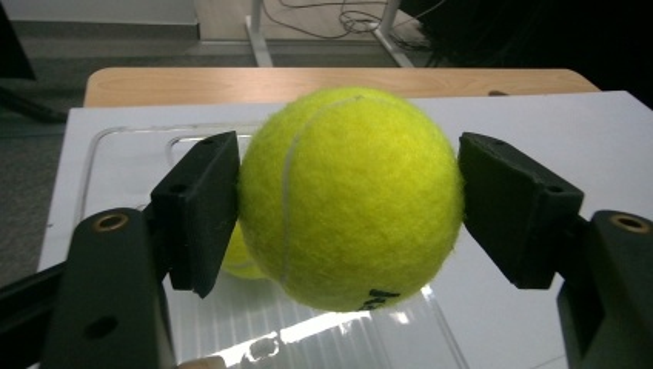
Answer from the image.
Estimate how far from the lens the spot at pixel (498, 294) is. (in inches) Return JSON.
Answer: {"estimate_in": 10.3}
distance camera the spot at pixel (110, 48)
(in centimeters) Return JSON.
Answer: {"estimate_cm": 144.5}
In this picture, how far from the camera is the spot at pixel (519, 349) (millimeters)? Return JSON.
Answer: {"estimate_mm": 237}
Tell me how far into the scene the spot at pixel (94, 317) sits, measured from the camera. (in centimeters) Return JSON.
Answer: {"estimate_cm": 5.1}
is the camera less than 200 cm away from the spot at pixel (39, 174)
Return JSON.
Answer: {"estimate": true}
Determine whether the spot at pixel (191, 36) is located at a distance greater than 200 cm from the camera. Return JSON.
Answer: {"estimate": false}
